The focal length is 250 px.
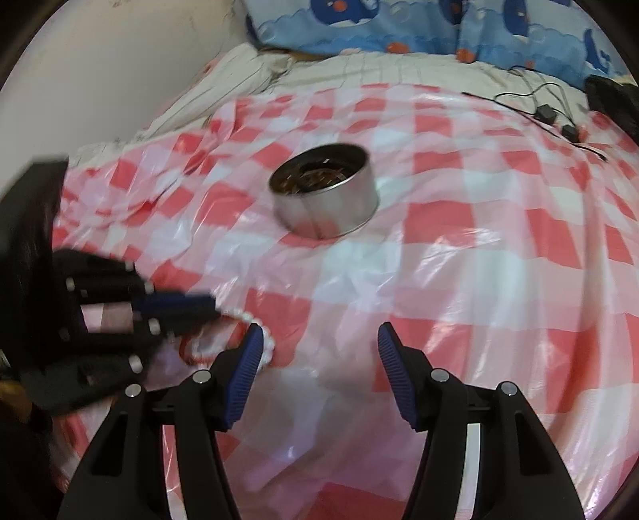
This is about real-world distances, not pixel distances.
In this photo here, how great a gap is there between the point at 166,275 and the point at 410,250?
0.22 meters

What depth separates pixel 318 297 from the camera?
168mm

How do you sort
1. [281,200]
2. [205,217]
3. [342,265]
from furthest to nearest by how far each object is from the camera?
[205,217] > [281,200] > [342,265]

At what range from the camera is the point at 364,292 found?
0.16m

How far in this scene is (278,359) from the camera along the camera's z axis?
0.500ft

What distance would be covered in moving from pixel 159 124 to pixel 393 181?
65.2cm

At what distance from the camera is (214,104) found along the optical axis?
54.4cm

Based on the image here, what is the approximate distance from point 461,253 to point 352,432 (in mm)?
134

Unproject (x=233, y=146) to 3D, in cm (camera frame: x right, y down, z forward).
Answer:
(-15.2, -21.2, 37.1)

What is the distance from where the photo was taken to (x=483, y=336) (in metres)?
0.12

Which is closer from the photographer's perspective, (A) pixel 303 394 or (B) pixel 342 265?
(A) pixel 303 394

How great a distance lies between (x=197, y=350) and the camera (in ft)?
0.54

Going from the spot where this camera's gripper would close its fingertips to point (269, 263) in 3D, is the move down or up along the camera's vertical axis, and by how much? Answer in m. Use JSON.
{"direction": "up", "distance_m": 0.041}

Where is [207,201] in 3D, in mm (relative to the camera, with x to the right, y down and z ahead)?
(-125, -73, 243)

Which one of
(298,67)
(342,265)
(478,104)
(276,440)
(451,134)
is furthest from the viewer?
(298,67)

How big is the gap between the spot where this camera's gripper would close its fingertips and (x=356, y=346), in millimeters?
28

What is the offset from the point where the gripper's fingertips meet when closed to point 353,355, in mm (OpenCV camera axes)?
(18, 16, 13)

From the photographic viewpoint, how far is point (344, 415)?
118mm

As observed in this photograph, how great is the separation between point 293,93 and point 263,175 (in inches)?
14.80

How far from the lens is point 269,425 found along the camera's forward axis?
119 millimetres

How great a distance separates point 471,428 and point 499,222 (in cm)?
15.0

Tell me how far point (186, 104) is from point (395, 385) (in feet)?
2.53

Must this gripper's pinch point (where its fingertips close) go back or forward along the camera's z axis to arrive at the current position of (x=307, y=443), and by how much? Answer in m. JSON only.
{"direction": "back", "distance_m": 0.022}

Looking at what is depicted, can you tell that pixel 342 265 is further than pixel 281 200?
No

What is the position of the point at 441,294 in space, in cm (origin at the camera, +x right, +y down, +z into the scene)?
(7.7, 1.6, 14.4)

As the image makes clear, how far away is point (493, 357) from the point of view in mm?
113

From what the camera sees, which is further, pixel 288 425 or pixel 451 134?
pixel 451 134
